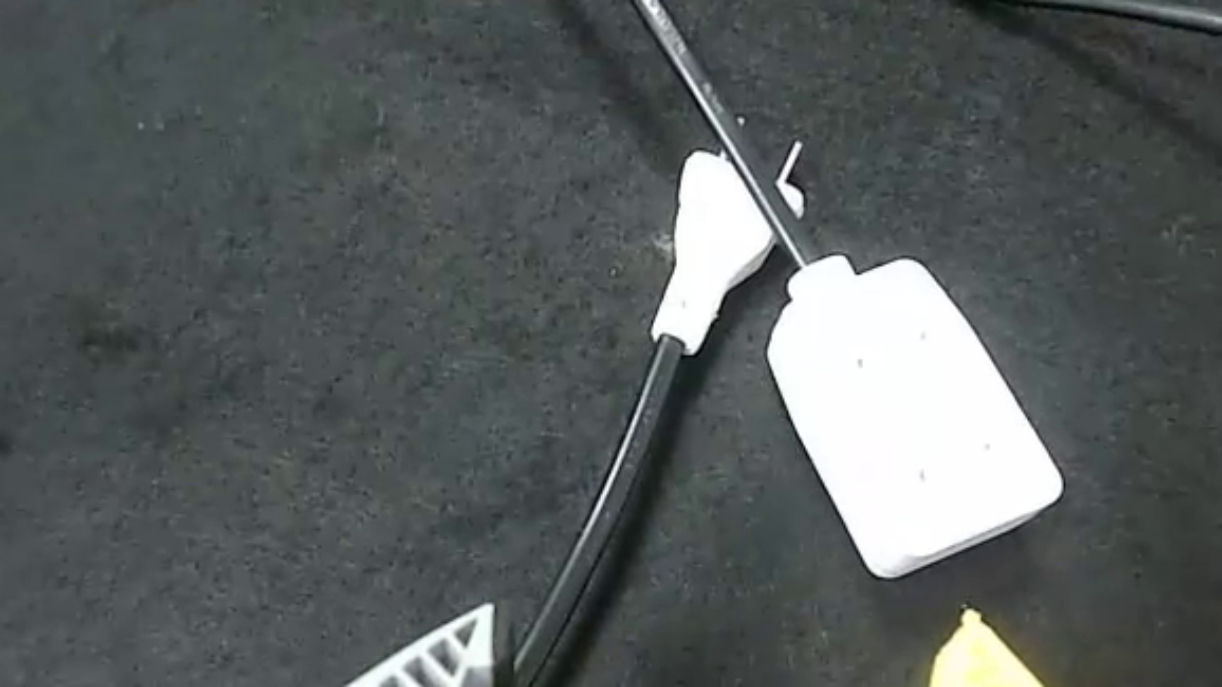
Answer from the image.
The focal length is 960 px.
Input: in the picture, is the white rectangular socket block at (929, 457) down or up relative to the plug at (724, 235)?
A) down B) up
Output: A)
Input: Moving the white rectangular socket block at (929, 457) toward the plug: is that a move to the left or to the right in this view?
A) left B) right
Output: A)
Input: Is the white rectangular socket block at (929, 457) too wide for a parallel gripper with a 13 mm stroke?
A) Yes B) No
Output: A)
